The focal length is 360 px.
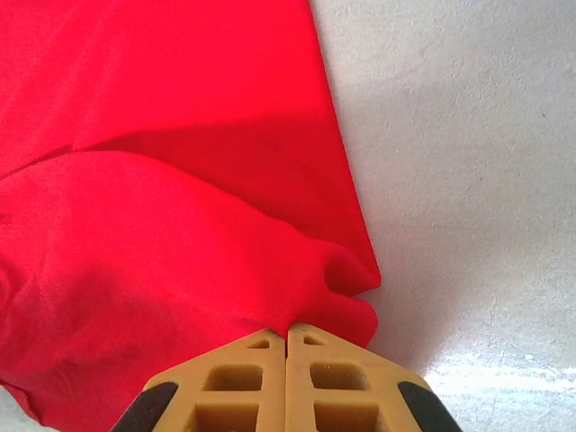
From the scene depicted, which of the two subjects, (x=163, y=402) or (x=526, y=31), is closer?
(x=163, y=402)

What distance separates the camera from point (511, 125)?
12.6cm

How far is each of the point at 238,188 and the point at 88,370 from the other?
0.189 m

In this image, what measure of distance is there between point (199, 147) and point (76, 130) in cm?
10.5

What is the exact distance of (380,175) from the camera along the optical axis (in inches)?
5.98

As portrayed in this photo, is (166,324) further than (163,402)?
Yes

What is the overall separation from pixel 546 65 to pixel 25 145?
1.045 ft

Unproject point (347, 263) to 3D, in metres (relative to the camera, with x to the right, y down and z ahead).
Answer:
(0.025, 0.020, 0.144)

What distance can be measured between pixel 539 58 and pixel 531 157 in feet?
0.109

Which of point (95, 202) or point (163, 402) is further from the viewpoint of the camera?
point (95, 202)

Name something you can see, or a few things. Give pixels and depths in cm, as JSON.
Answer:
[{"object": "red cloth", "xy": [162, 225], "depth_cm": 19.6}]

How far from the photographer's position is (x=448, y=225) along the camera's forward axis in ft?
0.460

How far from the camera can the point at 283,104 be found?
16.6 centimetres

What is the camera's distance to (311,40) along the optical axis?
15.8 centimetres

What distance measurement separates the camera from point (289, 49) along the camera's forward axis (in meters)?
0.163

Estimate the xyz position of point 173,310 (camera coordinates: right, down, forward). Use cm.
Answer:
(-6.4, 5.5, 20.1)

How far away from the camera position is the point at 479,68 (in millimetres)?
129

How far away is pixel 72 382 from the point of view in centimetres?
26.7
